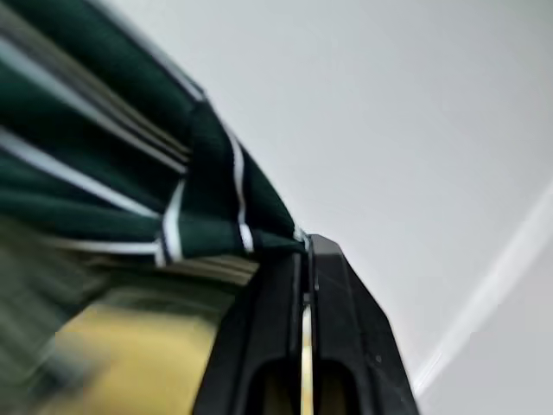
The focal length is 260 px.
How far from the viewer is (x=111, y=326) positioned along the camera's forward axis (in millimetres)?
122

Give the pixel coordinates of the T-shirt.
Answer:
[104,156]

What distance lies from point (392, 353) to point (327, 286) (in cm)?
2.0

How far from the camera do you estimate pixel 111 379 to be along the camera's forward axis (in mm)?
105

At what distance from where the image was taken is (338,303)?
63mm

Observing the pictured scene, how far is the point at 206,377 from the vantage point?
55mm

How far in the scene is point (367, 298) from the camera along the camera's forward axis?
67 millimetres

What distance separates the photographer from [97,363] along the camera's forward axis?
0.11 m

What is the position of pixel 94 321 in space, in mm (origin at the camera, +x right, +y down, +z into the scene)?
(-86, 46, 123)

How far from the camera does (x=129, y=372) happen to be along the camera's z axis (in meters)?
0.11

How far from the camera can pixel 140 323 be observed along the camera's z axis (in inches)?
4.91

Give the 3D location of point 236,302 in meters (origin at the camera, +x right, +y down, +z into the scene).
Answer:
(-0.011, 0.020, 0.067)
